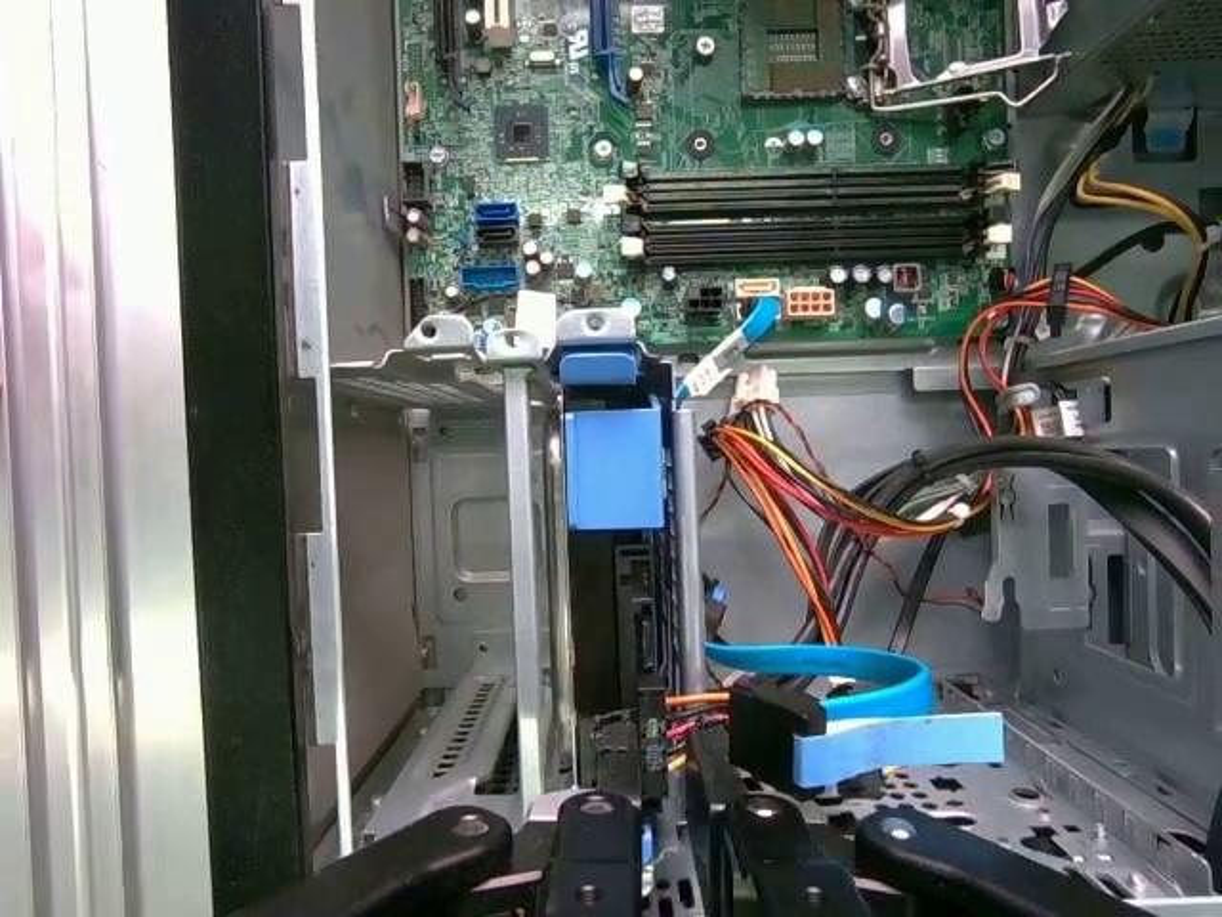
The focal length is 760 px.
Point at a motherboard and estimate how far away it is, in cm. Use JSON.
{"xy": [676, 161], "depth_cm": 30.9}
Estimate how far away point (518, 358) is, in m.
0.166
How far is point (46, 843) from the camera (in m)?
0.331
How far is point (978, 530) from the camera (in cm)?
31.7
